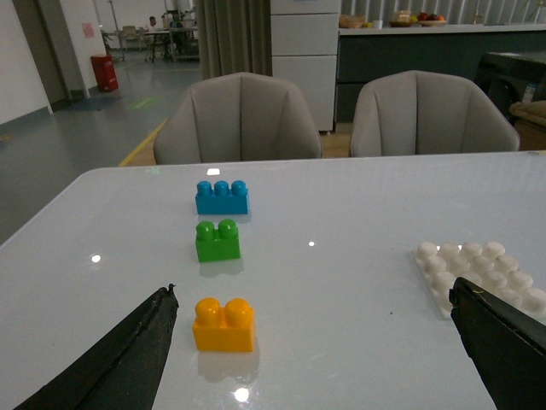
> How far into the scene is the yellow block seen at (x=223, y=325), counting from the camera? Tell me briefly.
Maybe 36.7 cm.
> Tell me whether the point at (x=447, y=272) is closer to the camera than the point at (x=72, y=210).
Yes.
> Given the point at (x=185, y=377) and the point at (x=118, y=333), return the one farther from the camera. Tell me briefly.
the point at (x=185, y=377)
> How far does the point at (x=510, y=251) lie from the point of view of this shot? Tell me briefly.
About 52.5 cm.
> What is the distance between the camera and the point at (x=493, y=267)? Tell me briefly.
Estimated at 45.8 cm.
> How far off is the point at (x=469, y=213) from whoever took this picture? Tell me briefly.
About 63.6 cm from the camera.
